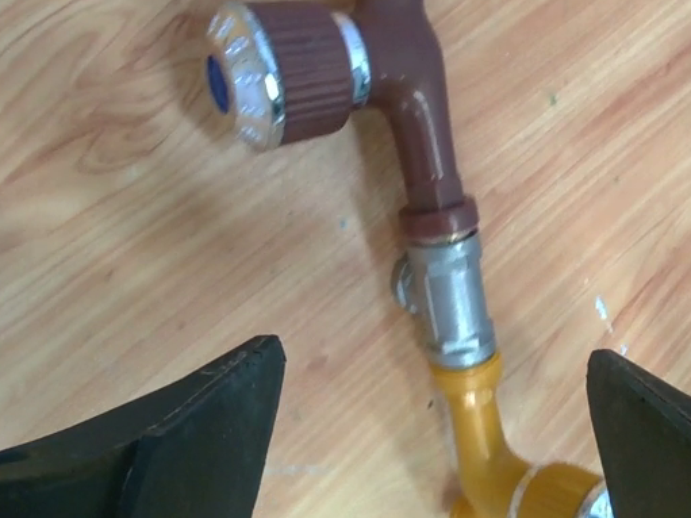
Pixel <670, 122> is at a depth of 25.9 centimeters.
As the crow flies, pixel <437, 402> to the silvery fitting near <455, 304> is 6.5 centimeters.
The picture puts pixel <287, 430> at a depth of 21.9 centimeters.
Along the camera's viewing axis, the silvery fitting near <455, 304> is 19.6 centimeters out.
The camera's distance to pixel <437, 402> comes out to 24.3 centimeters.
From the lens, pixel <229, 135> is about 19.0 centimeters away.
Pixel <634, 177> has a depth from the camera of 25.9 centimeters.
